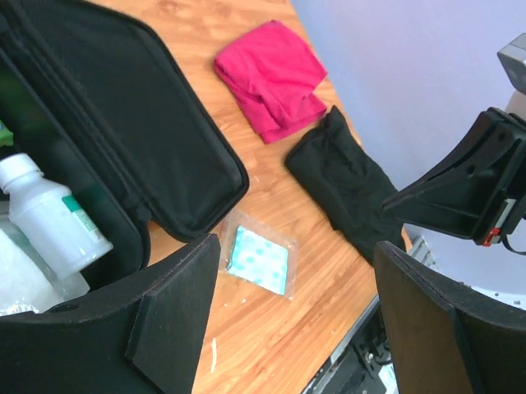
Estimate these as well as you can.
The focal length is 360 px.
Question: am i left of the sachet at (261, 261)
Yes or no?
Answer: No.

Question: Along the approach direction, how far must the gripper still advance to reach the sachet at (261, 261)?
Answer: Approx. 0.154 m.

